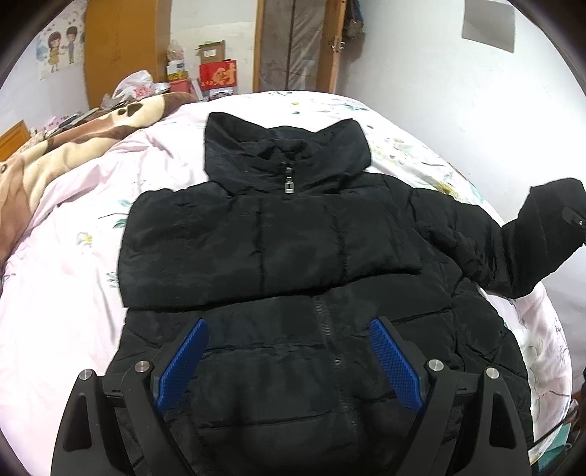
The camera is separated from the black jacket @ (x=293, y=256) by 25 centimeters.
Relative to the camera, the surface at (x=317, y=104) sits at a depth of 81 centimeters.
The distance from the camera to the surface at (x=439, y=95) comes out to 90 centimeters.
In the comparison between the surface at (x=228, y=427) and the surface at (x=295, y=326), the closer to the camera is the surface at (x=228, y=427).
